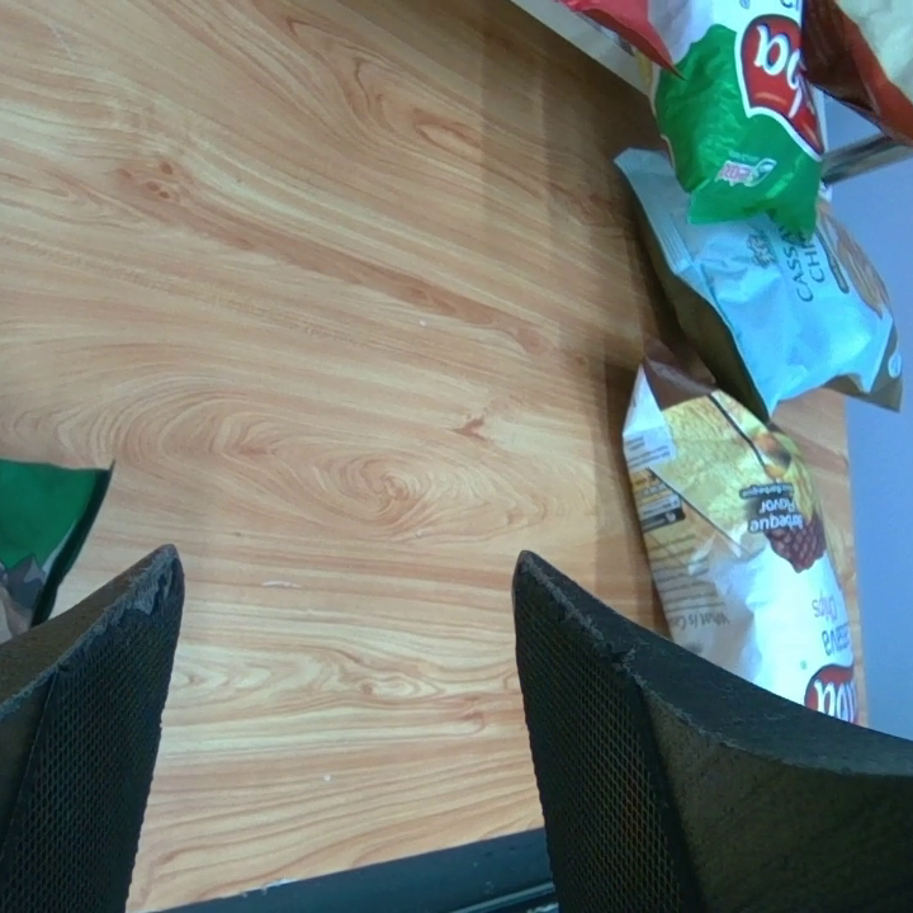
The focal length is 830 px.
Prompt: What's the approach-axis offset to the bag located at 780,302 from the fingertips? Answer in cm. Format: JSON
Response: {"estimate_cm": 31.0}

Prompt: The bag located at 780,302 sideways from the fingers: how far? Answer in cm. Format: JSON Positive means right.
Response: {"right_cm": 25.6}

